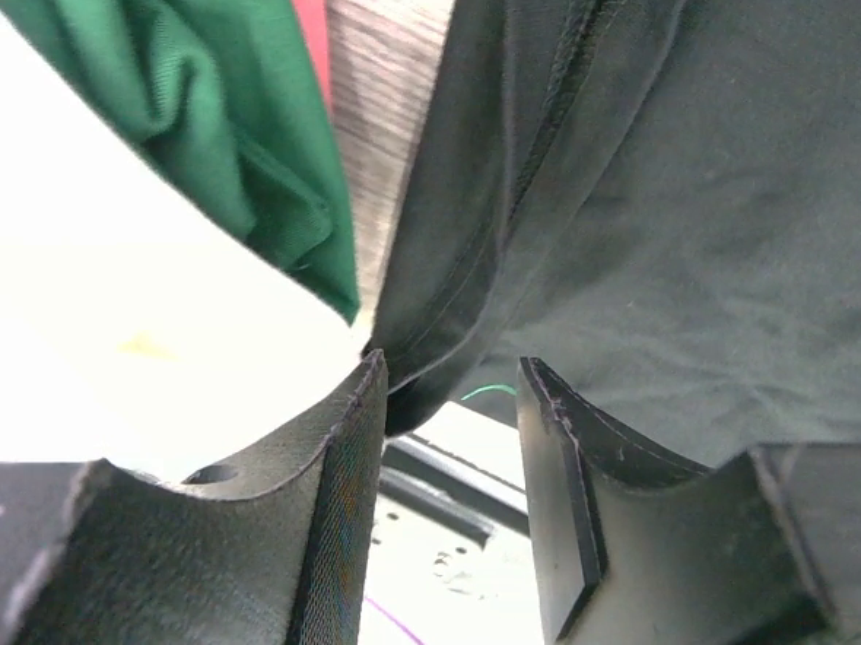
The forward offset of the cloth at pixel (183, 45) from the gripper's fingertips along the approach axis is 2.9 cm.
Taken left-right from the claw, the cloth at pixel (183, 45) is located 5.3 cm to the left.
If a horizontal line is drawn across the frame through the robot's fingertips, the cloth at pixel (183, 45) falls above it.
